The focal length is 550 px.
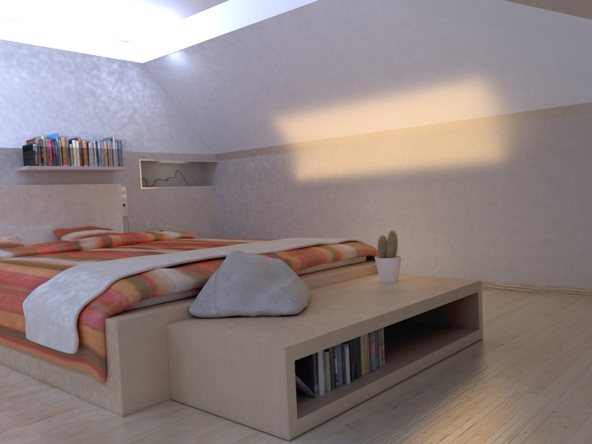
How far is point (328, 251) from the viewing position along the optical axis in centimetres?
315

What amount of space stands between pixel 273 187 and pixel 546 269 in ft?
9.12

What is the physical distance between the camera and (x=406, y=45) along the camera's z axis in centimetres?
401

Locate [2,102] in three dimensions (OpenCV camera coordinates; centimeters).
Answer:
(-244, -99, 460)

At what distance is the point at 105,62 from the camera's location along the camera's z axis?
5296mm

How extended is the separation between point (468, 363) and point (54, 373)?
1.84 m

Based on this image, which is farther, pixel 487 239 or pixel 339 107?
pixel 339 107

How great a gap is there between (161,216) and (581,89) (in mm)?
3969

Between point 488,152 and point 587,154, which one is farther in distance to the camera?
point 488,152

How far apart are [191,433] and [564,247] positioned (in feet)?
10.1

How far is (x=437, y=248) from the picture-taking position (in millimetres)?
4559

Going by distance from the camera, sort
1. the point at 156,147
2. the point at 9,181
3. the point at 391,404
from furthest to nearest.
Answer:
the point at 156,147, the point at 9,181, the point at 391,404

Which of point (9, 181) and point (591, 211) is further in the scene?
point (9, 181)

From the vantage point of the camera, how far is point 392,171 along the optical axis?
479cm

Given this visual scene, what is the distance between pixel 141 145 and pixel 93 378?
12.3ft

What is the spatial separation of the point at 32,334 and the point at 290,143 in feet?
11.5

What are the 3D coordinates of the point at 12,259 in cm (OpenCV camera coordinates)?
(-171, 23, 335)

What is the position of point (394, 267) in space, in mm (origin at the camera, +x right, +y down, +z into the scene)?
(519, 240, 2931)

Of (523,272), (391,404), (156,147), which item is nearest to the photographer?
(391,404)

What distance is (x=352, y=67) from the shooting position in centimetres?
439

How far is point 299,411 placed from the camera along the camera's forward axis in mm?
1876

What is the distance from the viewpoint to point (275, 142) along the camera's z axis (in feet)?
18.3

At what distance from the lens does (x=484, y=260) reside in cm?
430
